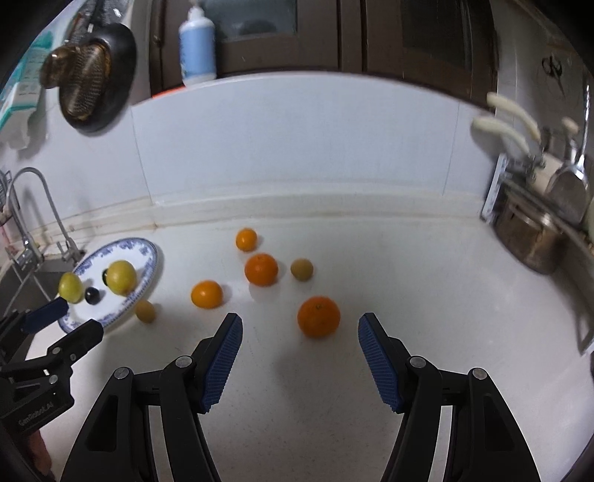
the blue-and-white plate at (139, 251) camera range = 0.32 meters
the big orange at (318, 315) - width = 0.04 meters
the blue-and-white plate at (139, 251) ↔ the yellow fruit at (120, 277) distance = 0.10 meters
